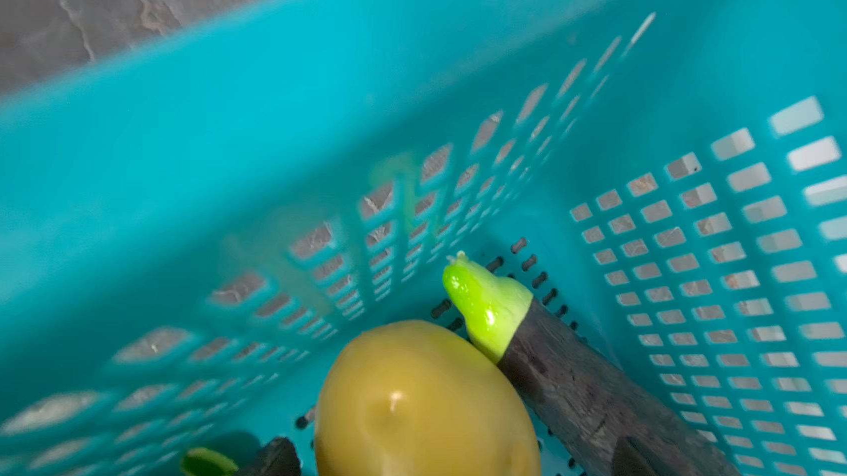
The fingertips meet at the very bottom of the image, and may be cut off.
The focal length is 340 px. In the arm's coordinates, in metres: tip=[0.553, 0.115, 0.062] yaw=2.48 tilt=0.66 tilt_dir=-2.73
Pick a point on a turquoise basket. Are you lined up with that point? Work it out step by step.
Turquoise basket: pixel (680, 149)
Where the gripper would land if lowered straight down: (450, 462)
Error right in the image ~ 0.070 m
Error up in the image ~ 0.086 m
Image right, in the arm's axes = (cos(yaw), sin(yaw)) = (cos(2.48), sin(2.48)) = (-0.789, 0.614)
Image up, in the arm's axes = (-sin(yaw), cos(yaw)) = (-0.614, -0.789)
Move = error right * image right + error up * image up = 0.070 * (-0.789, 0.614) + 0.086 * (-0.614, -0.789) = (-0.108, -0.025) m
Goal = tip + move = (0.553, 0.115) + (-0.108, -0.025) = (0.445, 0.090) m
Distance to move = sqrt((-0.108)**2 + (-0.025)**2) = 0.111 m
Lined up (within 0.02 m)? 0.111 >= 0.02, so no
